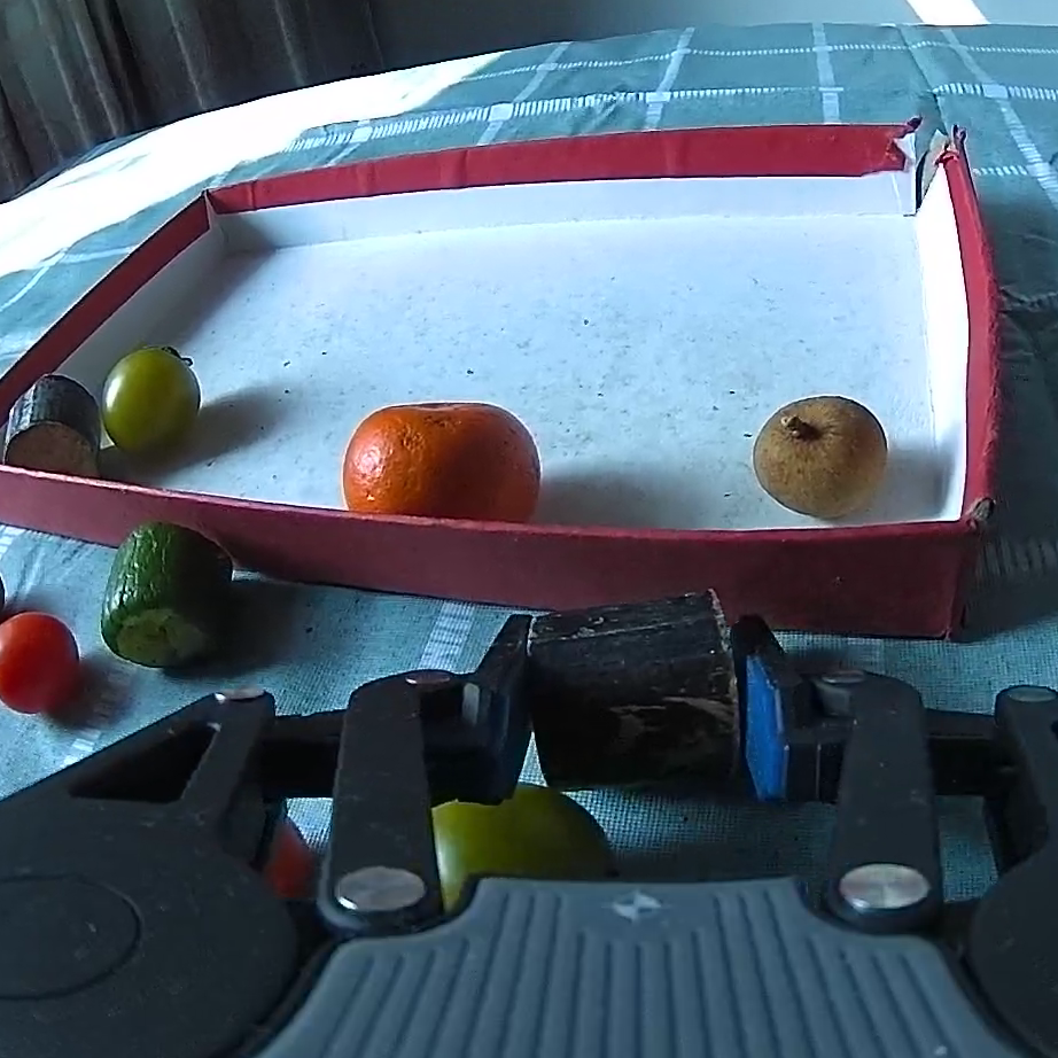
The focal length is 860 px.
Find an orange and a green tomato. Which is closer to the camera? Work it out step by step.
Orange: at (467, 461), depth ≈ 17.7 cm
Green tomato: at (148, 399), depth ≈ 23.7 cm
Compare the depths: 17.7 < 23.7
Closer to the camera: orange
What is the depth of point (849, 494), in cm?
18.0
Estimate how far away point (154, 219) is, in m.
0.438
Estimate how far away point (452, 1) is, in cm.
114.9
